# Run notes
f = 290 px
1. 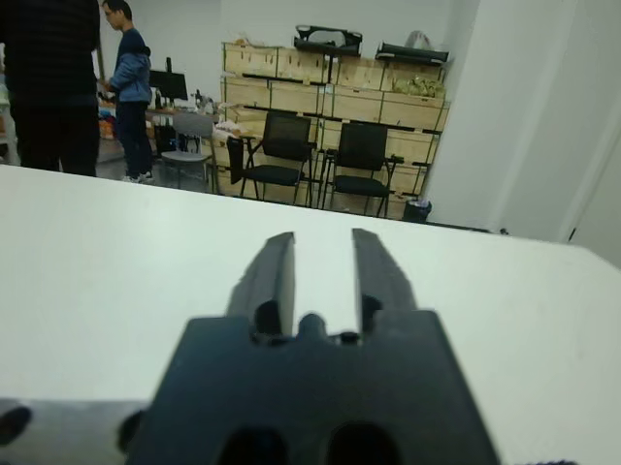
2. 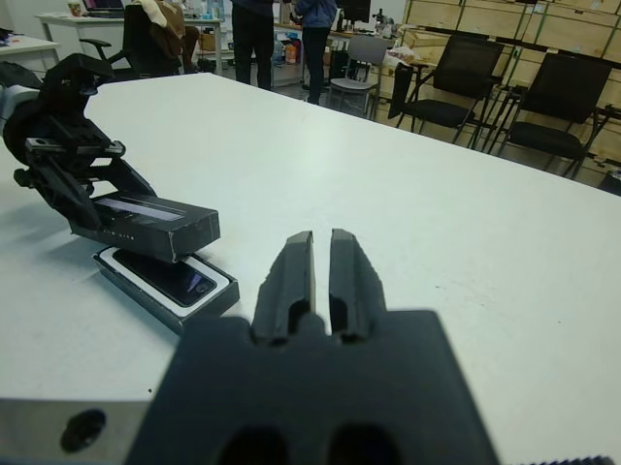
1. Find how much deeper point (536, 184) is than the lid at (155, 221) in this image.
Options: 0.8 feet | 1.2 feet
0.8 feet
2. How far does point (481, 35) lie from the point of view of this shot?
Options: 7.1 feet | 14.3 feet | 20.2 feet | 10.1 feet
7.1 feet
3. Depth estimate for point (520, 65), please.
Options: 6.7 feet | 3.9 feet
6.7 feet
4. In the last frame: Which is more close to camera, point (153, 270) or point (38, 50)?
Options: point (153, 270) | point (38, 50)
point (153, 270)
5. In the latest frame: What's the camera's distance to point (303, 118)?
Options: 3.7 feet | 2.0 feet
2.0 feet
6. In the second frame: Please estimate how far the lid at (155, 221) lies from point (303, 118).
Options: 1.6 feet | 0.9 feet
1.6 feet
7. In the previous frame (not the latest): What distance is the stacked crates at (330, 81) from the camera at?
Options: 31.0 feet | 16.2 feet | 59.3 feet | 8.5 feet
8.5 feet
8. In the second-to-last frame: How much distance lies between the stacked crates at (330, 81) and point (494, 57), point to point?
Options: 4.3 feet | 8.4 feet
4.3 feet
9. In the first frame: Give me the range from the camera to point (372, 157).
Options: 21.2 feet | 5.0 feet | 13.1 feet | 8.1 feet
8.1 feet
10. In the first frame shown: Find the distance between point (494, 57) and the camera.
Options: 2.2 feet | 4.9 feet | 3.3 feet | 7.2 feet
7.2 feet
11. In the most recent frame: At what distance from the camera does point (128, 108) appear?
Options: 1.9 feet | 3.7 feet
1.9 feet
